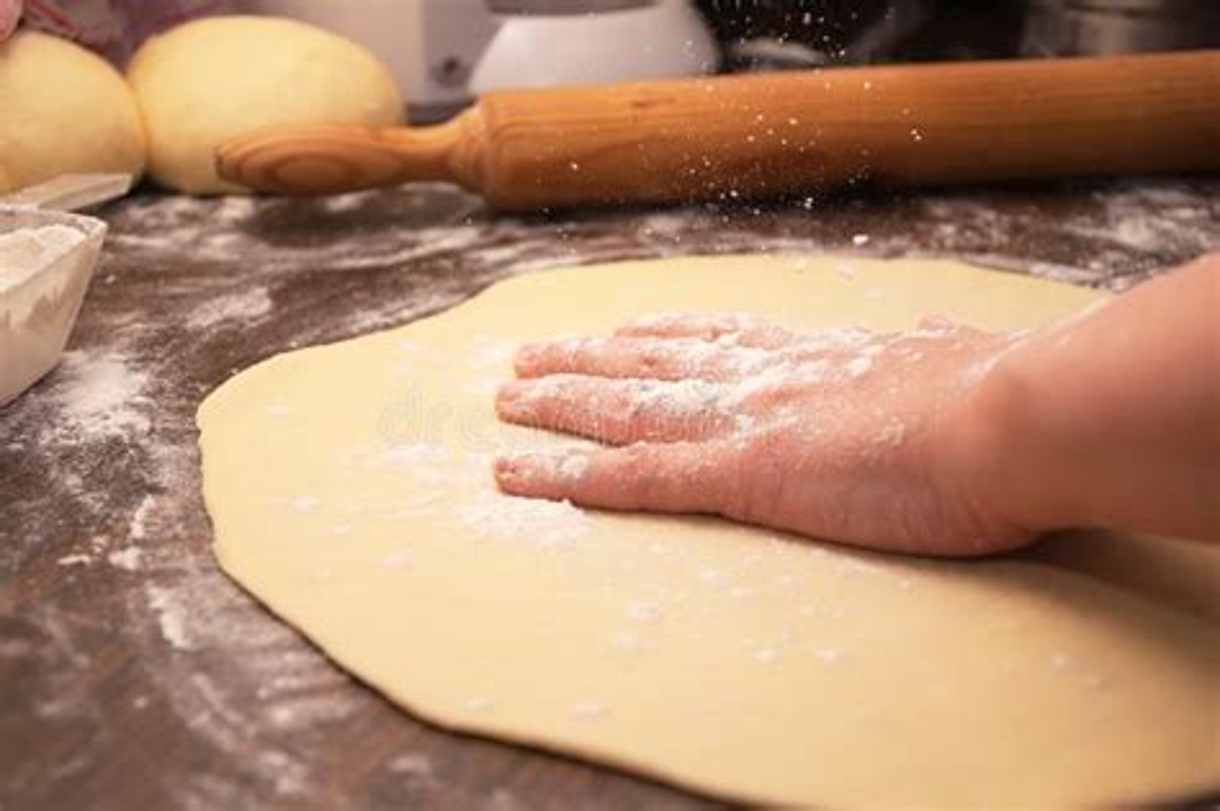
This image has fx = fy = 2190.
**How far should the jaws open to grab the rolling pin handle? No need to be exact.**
3 centimetres.

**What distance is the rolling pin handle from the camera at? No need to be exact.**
107 centimetres.

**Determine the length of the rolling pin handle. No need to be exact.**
13 centimetres.

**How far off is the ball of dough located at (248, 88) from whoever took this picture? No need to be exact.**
114 centimetres.

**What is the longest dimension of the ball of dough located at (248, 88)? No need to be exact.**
13 centimetres.

